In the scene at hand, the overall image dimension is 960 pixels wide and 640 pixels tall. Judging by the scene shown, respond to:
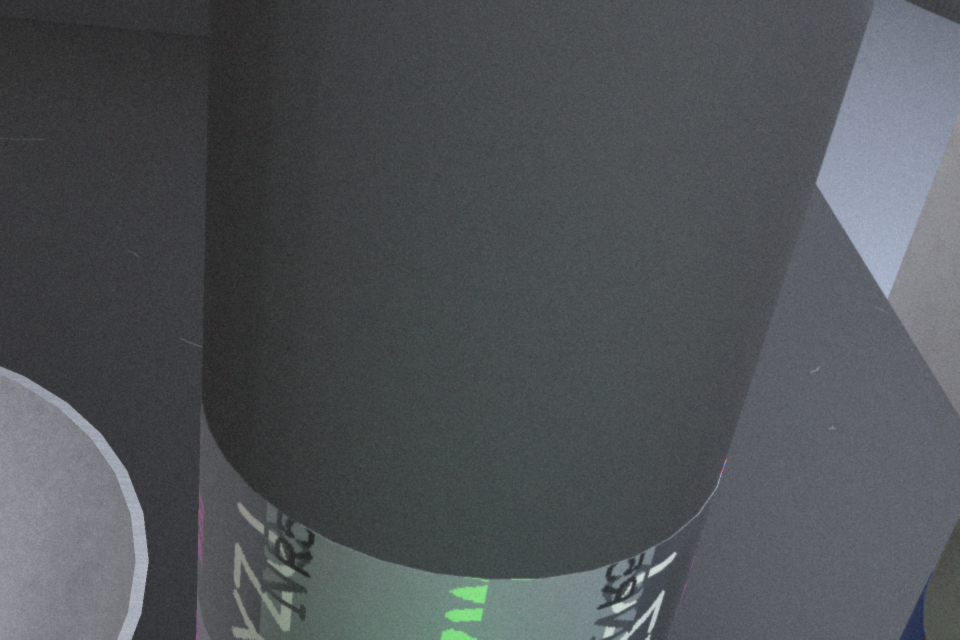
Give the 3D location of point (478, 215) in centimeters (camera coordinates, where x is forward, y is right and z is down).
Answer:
(14.4, 0.0, -1.2)

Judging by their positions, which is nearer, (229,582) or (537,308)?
(537,308)

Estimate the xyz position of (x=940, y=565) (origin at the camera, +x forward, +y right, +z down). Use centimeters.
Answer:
(18.9, 6.9, 3.7)

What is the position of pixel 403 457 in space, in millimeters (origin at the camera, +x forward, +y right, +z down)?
(166, -10, 18)

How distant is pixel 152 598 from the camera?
36.6 centimetres

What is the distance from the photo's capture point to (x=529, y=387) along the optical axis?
0.158 m

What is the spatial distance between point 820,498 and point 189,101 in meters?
0.369

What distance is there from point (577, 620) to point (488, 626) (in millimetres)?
14

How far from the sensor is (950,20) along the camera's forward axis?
9.613 feet

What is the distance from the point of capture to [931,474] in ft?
1.529

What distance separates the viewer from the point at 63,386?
0.438 meters

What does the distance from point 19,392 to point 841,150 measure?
2.062 metres

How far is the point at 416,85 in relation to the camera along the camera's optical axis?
138mm

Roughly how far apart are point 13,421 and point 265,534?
0.627 ft

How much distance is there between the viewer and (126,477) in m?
0.323

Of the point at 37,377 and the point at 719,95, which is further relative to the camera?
the point at 37,377

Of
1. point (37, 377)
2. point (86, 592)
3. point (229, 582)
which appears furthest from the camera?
point (37, 377)

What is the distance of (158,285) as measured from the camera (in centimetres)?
49.7

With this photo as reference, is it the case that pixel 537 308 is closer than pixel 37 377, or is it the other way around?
pixel 537 308

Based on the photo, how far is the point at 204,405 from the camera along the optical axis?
0.649 ft

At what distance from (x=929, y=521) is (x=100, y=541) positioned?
0.282 m

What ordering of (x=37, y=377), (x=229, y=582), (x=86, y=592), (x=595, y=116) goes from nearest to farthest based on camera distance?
(x=595, y=116), (x=229, y=582), (x=86, y=592), (x=37, y=377)

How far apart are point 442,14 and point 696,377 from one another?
0.062 metres
